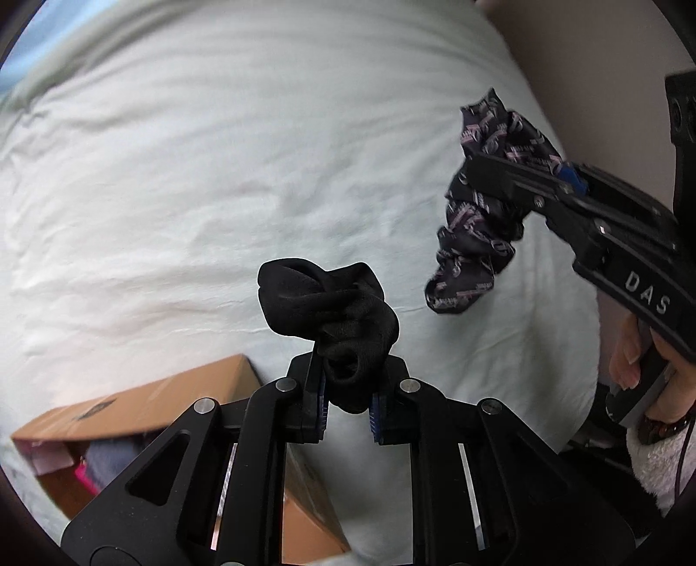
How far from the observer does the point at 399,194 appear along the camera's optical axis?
0.201m

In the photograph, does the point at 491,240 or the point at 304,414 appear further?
the point at 491,240

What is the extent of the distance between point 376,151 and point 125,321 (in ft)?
0.796

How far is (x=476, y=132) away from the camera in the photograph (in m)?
0.094

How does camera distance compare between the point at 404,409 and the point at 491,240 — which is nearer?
the point at 404,409

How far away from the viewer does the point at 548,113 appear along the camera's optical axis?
0.255 metres

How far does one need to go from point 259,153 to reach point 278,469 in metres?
0.192

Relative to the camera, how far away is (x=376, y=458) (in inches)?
7.74

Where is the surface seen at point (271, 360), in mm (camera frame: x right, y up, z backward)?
(-55, -66, -180)

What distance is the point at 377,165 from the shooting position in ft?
0.648

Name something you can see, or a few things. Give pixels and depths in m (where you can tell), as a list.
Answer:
- patterned cloth [478,209]: 0.099 m
- bunched black sock [329,309]: 0.090 m
- open cardboard box [144,405]
- pale bed sheet [217,183]: 0.171 m

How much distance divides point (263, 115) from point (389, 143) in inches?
4.10

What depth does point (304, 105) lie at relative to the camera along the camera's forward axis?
0.184 meters

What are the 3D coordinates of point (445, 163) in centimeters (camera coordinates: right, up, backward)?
(8.6, 9.3, -21.1)

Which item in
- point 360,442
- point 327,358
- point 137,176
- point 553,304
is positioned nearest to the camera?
point 327,358

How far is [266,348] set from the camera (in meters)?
0.179

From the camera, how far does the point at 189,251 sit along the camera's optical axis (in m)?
0.167

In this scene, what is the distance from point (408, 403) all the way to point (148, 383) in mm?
201
